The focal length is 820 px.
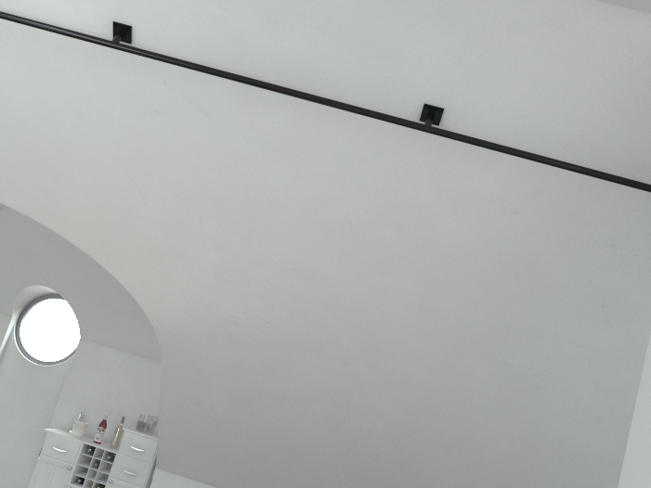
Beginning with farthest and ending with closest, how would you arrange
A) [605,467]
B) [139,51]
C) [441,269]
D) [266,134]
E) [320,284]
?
[605,467] → [320,284] → [441,269] → [266,134] → [139,51]

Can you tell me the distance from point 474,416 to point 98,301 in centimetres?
418

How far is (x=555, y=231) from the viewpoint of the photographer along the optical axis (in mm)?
5045

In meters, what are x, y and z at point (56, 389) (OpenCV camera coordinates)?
(-2.93, 1.58, 8.89)

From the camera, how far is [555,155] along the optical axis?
15.5 feet

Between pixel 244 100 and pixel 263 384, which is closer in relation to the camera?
pixel 244 100

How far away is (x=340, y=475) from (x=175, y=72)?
156 inches

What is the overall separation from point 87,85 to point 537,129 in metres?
2.76

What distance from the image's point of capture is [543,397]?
19.7 feet

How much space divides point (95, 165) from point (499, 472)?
13.0 feet

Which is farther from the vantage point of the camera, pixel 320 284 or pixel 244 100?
pixel 320 284

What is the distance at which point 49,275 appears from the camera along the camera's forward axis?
332 inches

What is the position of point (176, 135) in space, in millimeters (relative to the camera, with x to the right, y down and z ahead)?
(-956, -696, 5252)

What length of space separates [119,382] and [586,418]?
493cm

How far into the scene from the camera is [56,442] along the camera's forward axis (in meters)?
8.13

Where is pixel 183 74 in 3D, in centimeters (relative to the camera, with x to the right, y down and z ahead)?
(-86, -103, 494)

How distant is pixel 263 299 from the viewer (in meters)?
6.03

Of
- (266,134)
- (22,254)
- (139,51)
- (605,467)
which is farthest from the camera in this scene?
(22,254)

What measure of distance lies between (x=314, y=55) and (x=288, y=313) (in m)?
2.13

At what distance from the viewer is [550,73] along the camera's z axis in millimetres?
4401

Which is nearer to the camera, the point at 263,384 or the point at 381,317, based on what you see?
the point at 381,317

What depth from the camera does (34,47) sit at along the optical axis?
5.07 m

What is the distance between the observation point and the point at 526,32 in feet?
14.1
